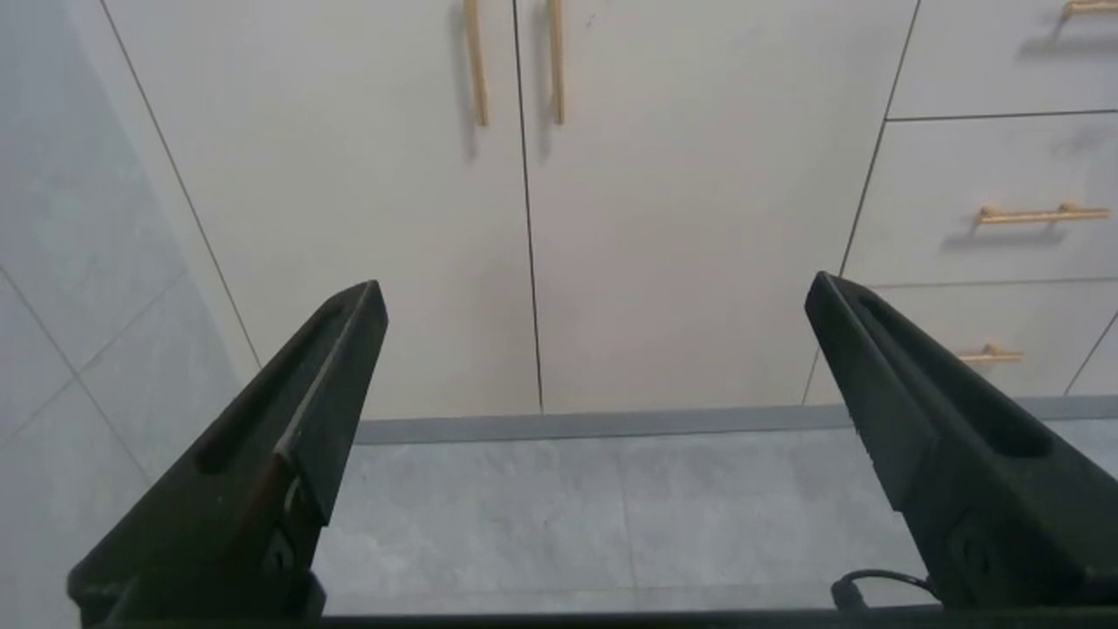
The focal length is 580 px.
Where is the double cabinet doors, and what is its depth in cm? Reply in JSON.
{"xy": [350, 175], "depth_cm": 67.7}
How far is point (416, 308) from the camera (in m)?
0.796
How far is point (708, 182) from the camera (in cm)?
70.3
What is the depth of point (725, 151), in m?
0.681
